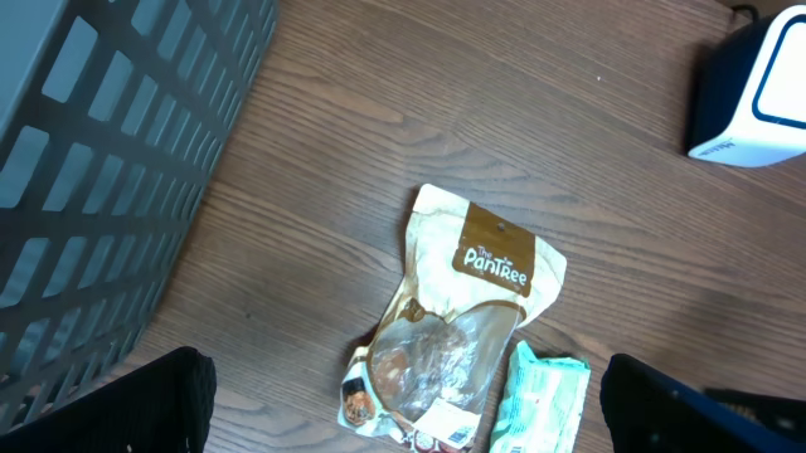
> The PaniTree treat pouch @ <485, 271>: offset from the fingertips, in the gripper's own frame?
6.5 centimetres right / 10.5 centimetres down / 21.1 centimetres forward
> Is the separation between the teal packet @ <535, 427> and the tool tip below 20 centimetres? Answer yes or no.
no
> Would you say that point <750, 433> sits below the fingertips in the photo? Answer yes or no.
yes
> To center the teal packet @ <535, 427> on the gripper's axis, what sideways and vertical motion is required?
11.5 centimetres right / 24.4 centimetres down
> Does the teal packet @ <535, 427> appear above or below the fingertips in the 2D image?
below
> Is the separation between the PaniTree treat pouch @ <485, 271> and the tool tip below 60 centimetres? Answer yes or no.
yes
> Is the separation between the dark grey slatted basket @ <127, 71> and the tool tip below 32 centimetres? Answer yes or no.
yes
